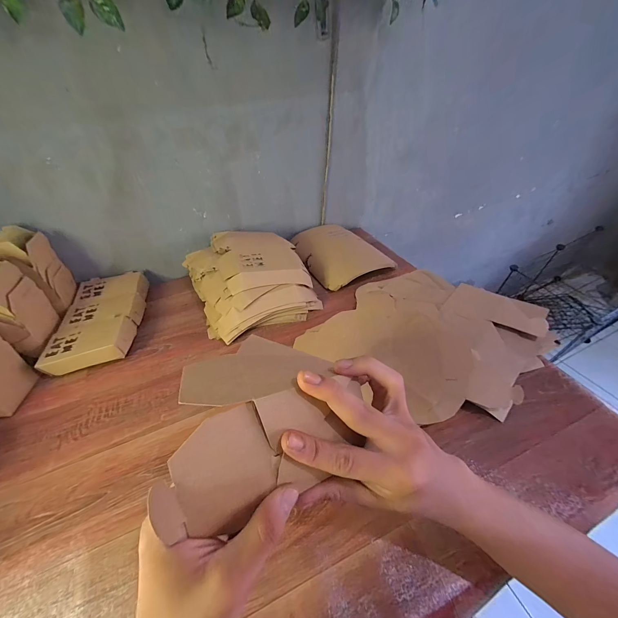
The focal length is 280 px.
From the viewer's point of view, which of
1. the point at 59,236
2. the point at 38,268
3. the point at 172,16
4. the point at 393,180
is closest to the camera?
the point at 172,16

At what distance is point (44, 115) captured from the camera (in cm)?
53.4

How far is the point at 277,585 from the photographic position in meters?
0.299

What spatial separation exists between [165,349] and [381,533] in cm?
50.6

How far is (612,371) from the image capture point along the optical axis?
1.374m

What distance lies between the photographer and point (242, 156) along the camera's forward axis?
70.6 cm

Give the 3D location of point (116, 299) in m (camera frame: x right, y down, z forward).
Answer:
(-0.455, -0.022, 0.650)

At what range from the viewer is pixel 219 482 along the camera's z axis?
0.168 m

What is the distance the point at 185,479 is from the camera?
159 millimetres

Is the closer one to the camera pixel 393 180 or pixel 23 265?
pixel 23 265

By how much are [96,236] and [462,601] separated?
91.7cm

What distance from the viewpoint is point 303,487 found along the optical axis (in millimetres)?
193

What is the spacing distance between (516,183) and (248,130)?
1164 millimetres

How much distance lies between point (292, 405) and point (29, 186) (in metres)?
0.769

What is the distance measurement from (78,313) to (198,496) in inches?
25.96

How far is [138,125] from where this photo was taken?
59.9 centimetres

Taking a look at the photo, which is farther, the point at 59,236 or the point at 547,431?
the point at 59,236

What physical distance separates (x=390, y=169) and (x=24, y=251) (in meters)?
0.950

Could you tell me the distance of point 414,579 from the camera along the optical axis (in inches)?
11.60

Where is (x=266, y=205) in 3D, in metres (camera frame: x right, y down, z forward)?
(-0.121, -0.297, 0.790)

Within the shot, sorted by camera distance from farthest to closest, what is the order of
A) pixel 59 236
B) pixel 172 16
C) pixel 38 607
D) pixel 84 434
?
pixel 59 236 > pixel 172 16 > pixel 84 434 > pixel 38 607

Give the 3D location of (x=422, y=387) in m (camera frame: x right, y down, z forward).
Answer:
(0.180, 0.124, 0.438)

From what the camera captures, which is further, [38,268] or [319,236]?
[319,236]
